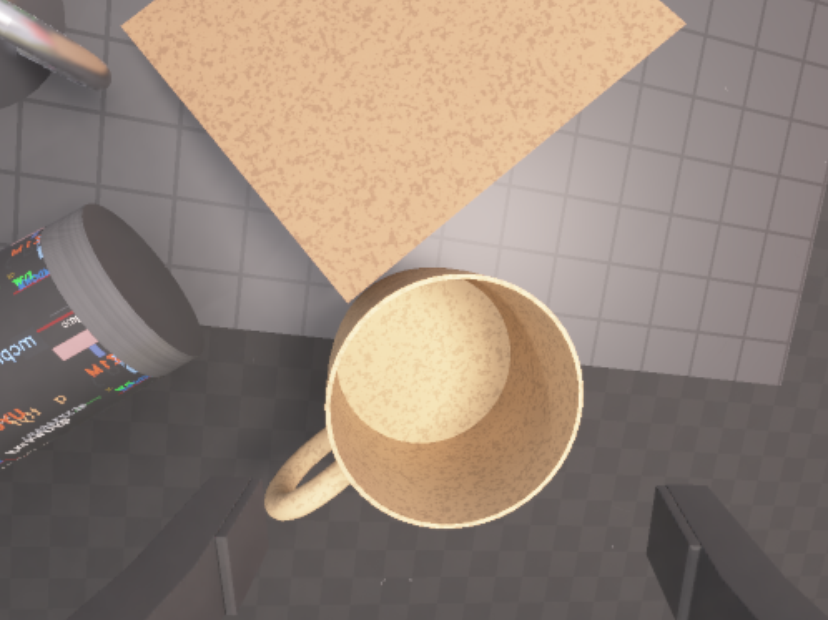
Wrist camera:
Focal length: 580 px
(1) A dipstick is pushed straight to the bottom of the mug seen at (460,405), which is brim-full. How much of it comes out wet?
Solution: about 3 inches
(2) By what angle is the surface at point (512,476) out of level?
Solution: about 90°
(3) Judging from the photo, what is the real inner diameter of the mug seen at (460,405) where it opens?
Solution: about 3 inches
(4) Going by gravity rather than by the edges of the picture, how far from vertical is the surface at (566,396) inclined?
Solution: about 0°
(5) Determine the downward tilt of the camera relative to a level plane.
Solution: about 79°
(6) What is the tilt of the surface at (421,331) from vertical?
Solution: about 90°
